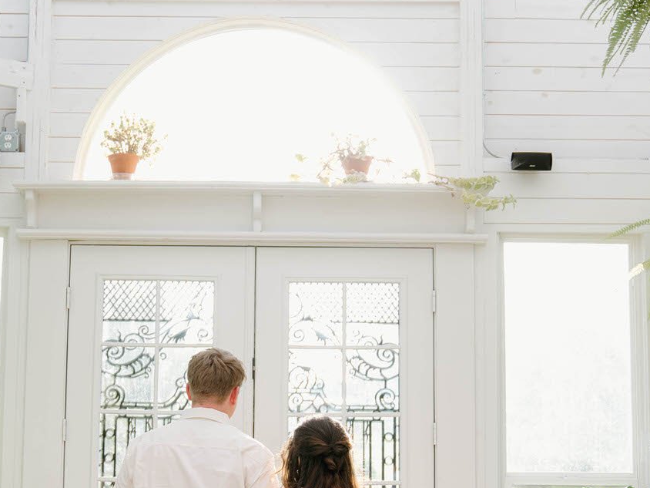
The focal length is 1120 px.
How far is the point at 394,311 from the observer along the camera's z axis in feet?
16.3

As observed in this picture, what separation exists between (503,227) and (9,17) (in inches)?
95.4

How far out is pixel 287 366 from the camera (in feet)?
16.0

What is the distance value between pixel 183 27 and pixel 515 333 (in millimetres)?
2032

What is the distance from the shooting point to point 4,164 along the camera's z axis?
4.96 meters

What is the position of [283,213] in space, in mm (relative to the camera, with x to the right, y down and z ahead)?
(-184, -131, 4980)

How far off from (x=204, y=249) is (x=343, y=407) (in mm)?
926

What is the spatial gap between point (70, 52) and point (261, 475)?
2.53 m

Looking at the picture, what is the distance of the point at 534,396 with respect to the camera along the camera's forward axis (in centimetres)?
502

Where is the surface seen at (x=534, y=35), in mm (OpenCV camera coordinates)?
(953, -947, 5230)

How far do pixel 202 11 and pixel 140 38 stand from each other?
0.30m

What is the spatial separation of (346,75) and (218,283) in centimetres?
118

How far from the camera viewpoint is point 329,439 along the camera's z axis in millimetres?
3025

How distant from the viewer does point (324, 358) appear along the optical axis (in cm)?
492

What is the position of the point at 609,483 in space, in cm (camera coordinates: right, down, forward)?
(124, 105, 492)

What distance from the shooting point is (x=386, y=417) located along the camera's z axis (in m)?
4.90

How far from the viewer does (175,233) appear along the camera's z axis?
489 centimetres

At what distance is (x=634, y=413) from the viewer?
16.3 feet
